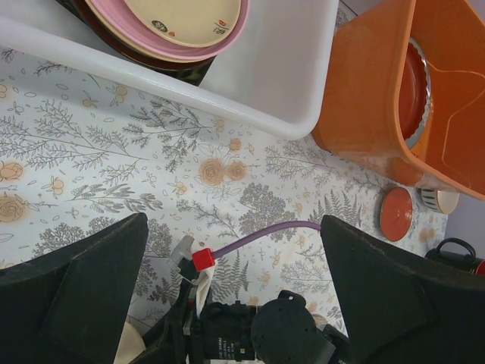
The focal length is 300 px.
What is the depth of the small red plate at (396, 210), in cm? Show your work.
Actual span ~ 11.7 cm
Edge pixels: (395, 188), (395, 241)
Apparent span = 241 - 188 = 53 px
Depth = focal length * actual span / apparent span = 300 * 11.7 / 53 = 66.2 cm
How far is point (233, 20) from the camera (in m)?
0.357
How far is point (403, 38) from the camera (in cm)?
37.0
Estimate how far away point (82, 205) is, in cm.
34.1
